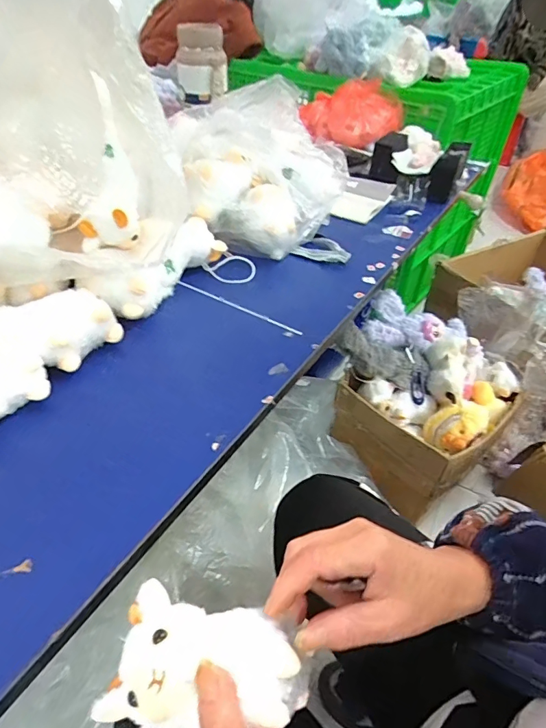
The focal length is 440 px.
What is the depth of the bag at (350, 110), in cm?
91.0
